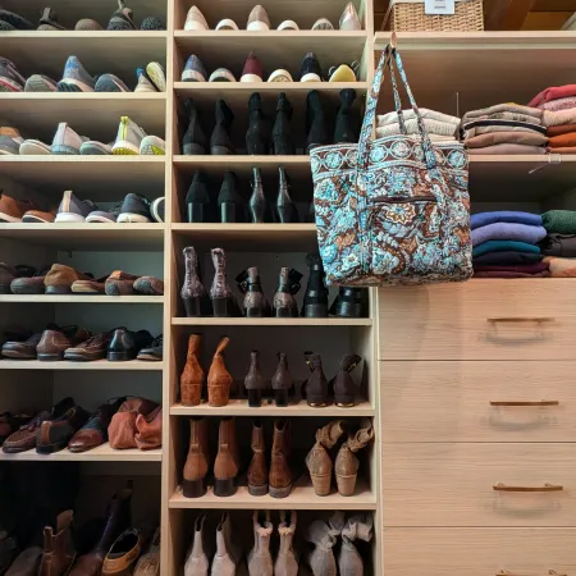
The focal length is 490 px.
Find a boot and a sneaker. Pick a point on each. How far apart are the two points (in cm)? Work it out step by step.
Boot: pixel (280, 462), depth ≈ 135.1 cm
Sneaker: pixel (76, 78), depth ≈ 143.1 cm
Difference in the image plane ≈ 125.8 cm
Depth difference = 143.1 - 135.1 = 8.0 cm
Distance = √(difference in the image plane² + depth difference²) = √(125.8² + 8.0²) = 126.1 cm
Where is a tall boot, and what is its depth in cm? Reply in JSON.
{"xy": [196, 460], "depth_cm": 134.5}
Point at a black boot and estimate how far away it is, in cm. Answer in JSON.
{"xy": [315, 289], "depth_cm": 140.8}
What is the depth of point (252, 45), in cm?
144.2
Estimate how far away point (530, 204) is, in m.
1.723
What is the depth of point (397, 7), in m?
1.374
